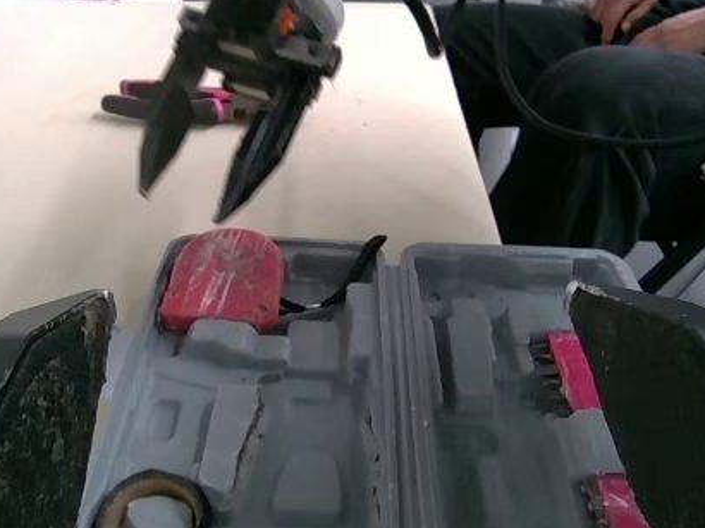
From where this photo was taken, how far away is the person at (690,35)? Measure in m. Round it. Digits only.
0.95
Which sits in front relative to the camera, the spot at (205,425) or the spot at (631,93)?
spot at (205,425)
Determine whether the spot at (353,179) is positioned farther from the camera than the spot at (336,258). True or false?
True
